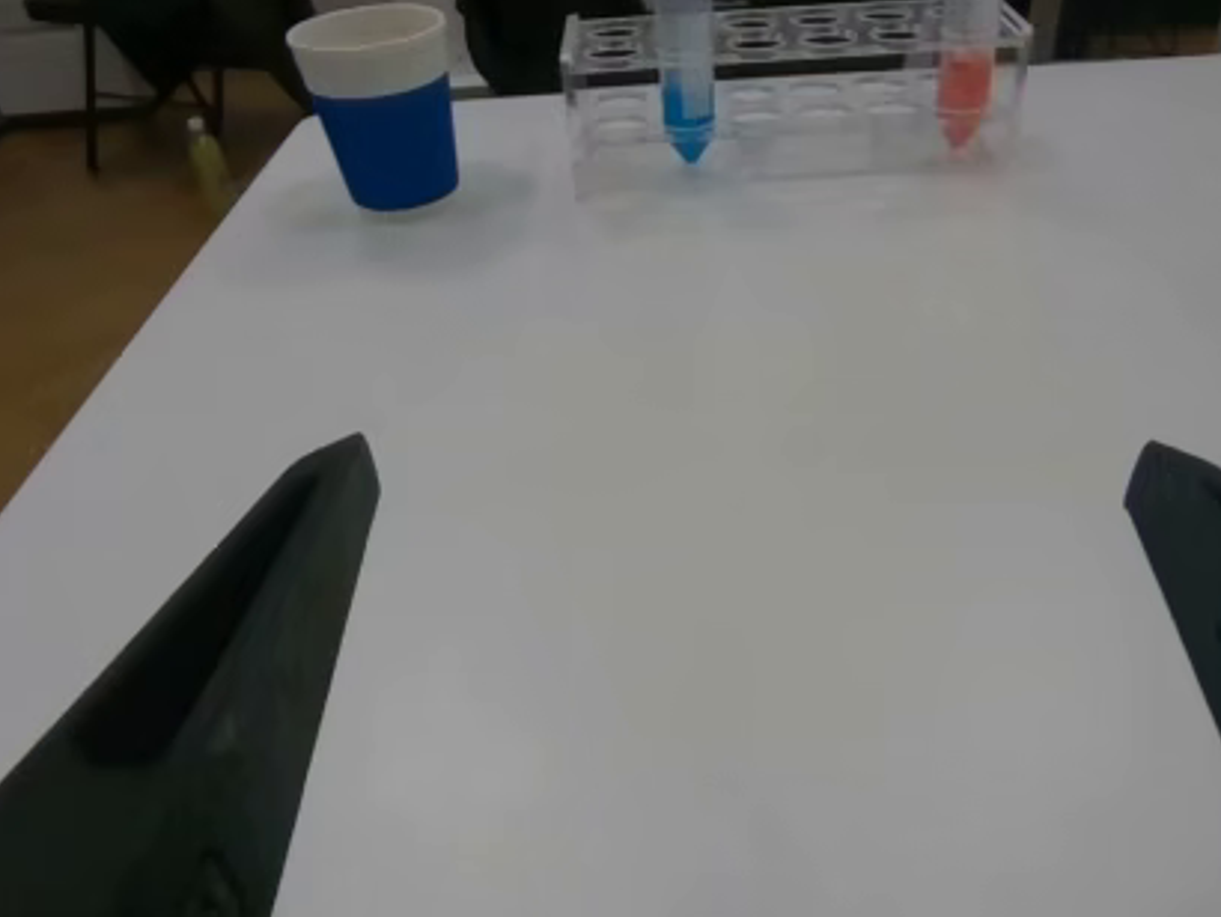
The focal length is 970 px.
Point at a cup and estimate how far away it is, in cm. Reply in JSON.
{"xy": [373, 49], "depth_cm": 44.5}
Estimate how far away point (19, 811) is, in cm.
7.6
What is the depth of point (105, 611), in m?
0.311
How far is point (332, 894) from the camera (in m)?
0.236
